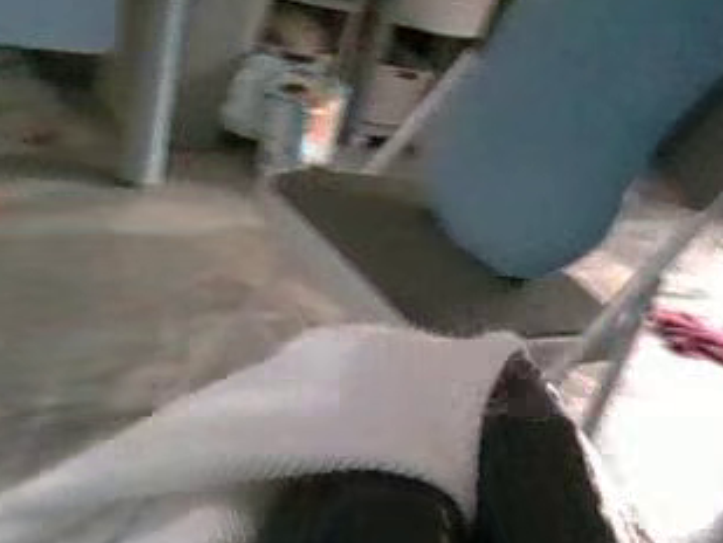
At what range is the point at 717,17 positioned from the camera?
1013 millimetres

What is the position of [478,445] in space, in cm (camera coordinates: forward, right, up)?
(7.5, 0.9, -1.4)

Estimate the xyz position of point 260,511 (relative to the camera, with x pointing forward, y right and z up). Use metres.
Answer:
(0.077, -0.008, -0.020)

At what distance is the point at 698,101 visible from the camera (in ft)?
3.399

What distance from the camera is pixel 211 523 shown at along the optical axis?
81 millimetres

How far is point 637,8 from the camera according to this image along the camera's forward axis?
3.469 ft

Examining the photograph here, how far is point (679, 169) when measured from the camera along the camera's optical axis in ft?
3.554

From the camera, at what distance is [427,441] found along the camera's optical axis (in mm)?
74

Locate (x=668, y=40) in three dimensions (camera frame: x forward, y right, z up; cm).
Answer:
(103.2, 32.0, 23.9)

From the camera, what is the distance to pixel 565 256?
1.105 meters

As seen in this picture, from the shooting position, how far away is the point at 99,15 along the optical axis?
53.0 centimetres

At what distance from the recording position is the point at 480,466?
0.073 meters
